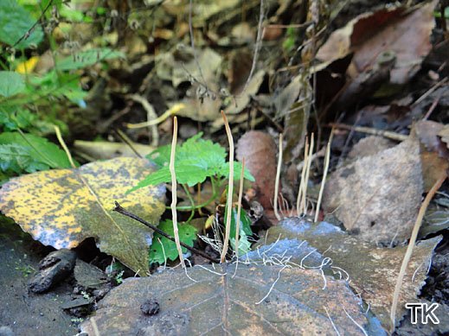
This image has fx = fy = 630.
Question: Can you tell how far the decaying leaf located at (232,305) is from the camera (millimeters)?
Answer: That's 159 mm.

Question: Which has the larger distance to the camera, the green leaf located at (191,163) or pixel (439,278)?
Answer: It's the green leaf located at (191,163).

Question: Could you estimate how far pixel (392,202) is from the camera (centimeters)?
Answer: 20.9 cm, roughly.

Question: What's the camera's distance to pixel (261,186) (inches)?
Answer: About 9.0 in from the camera.

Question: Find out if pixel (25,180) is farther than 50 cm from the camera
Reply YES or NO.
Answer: NO

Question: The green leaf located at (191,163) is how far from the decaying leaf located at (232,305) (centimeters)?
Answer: The distance is about 5.9 cm.

